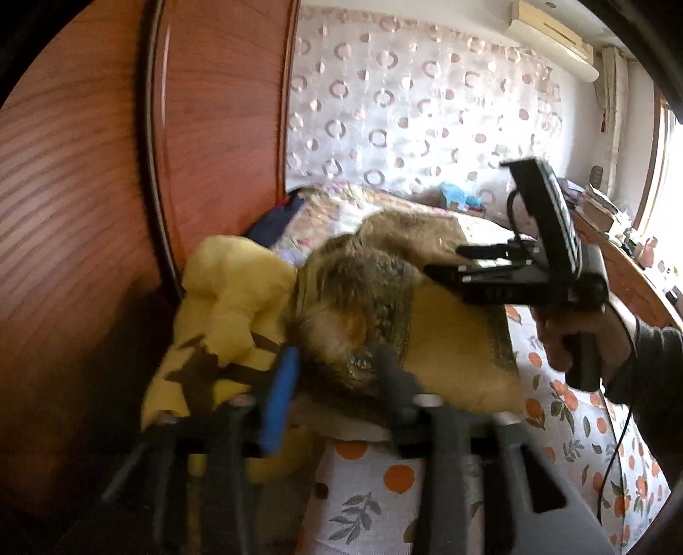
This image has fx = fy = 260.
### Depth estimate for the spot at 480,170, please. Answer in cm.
Roughly 158.6 cm.

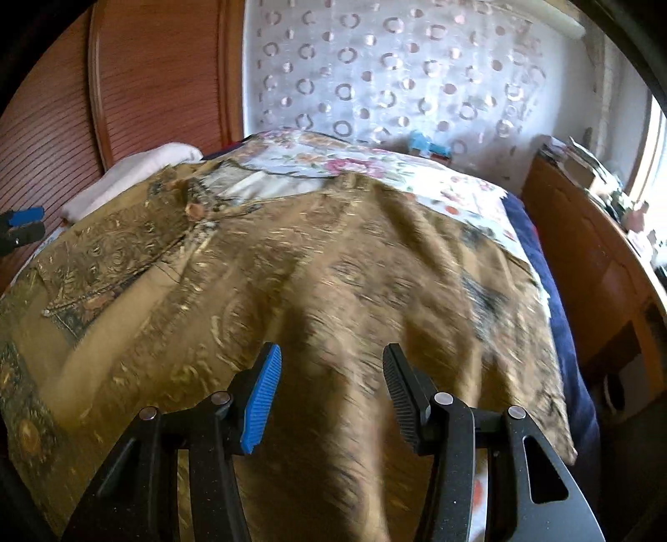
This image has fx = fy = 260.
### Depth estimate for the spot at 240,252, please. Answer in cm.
Roughly 20.4 cm.

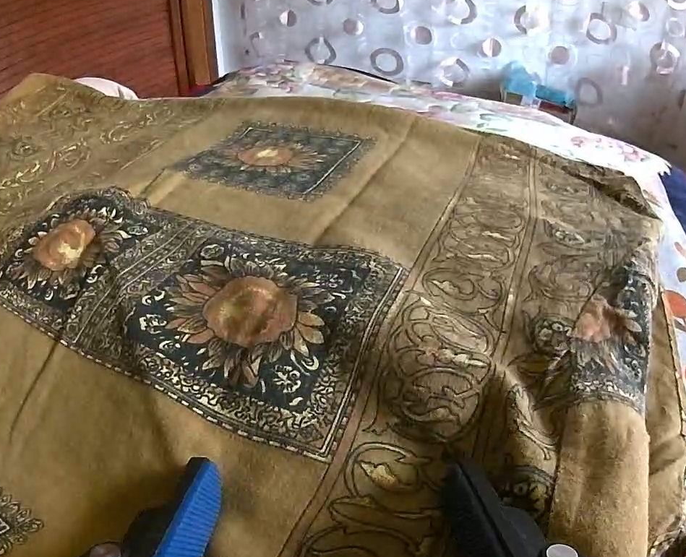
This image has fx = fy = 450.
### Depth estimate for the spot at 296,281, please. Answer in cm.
Roughly 15.8 cm.

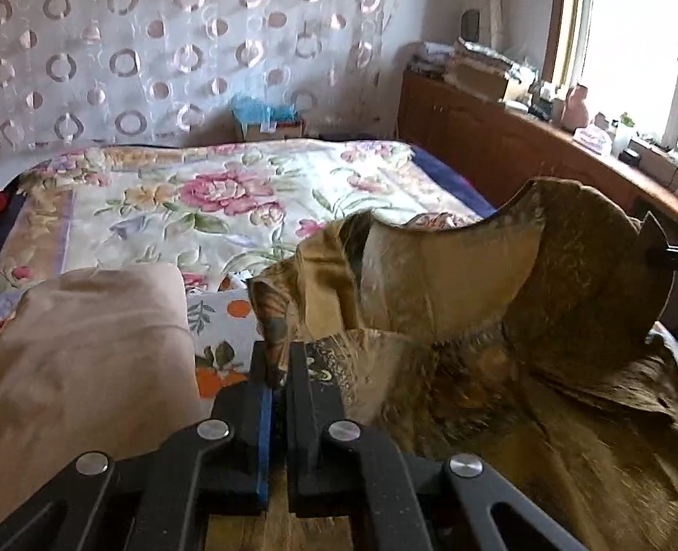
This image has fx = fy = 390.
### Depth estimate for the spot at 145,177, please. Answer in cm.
Roughly 99.0 cm.

